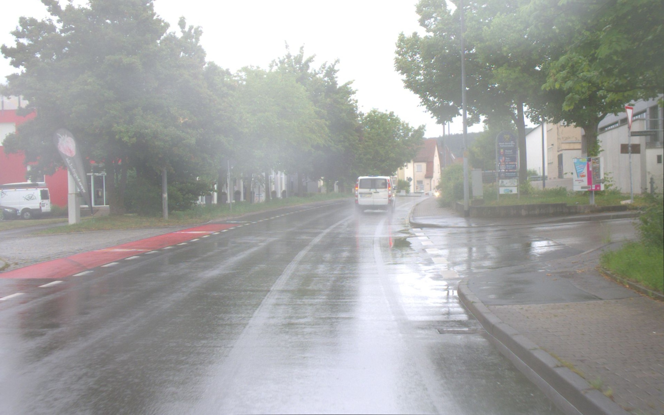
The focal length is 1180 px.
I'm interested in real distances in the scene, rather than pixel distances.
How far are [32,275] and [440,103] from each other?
2745cm

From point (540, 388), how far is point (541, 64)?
3420cm

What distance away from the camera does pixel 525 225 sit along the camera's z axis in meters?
34.7

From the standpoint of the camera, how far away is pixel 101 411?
26.4ft

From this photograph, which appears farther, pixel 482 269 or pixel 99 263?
pixel 99 263

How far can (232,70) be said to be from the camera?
155ft

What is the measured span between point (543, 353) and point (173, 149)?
105 feet

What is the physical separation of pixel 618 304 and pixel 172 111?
3007 centimetres

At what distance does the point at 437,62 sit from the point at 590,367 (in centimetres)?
3407

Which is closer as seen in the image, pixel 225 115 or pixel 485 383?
pixel 485 383

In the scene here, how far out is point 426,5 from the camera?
4408 centimetres

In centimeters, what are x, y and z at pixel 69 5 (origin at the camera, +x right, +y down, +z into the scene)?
(-942, -713, 4286)

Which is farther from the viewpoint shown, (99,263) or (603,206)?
(603,206)

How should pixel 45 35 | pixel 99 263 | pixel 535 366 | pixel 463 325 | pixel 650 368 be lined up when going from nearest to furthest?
pixel 650 368 < pixel 535 366 < pixel 463 325 < pixel 99 263 < pixel 45 35

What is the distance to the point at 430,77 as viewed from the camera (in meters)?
44.0

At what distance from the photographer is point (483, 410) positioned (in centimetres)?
807

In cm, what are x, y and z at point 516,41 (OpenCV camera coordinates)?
(599, -515, 3791)

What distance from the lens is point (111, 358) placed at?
34.1 ft

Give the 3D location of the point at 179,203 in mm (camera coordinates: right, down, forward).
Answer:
(-6353, 13, 50102)

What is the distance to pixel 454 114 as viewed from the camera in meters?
44.8

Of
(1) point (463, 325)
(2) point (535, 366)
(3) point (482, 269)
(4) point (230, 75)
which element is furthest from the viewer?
(4) point (230, 75)

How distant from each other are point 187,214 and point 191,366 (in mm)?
35801

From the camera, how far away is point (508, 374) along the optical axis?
9706mm
